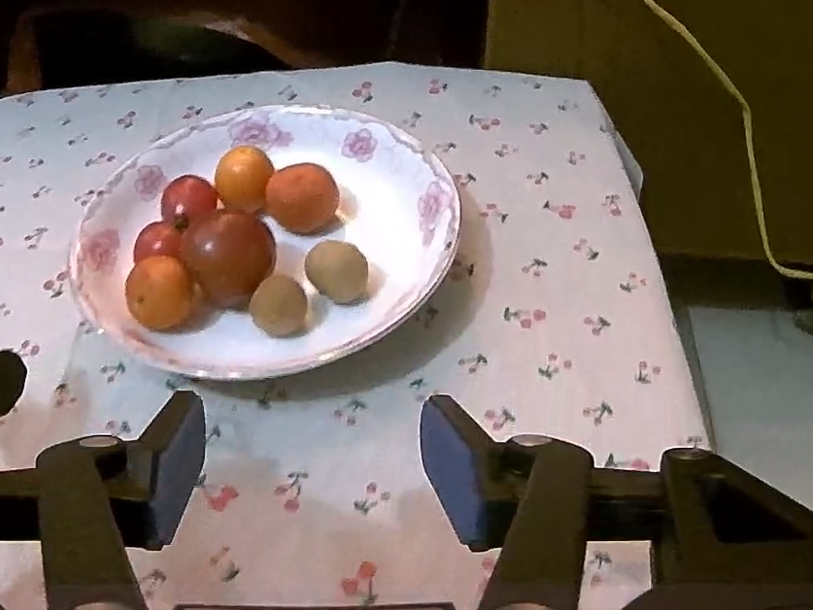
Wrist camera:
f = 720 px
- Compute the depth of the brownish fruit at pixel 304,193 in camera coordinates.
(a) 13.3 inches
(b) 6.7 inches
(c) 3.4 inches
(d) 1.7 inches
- (a) 13.3 inches
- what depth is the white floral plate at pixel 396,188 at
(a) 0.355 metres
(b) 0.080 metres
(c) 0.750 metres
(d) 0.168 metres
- (a) 0.355 metres
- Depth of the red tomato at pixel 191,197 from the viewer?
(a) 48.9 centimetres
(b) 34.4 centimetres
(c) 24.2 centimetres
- (b) 34.4 centimetres
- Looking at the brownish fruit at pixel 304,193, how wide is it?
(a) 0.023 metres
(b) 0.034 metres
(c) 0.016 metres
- (b) 0.034 metres
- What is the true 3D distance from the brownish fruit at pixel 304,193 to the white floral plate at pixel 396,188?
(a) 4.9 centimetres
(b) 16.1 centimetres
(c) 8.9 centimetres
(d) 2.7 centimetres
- (a) 4.9 centimetres
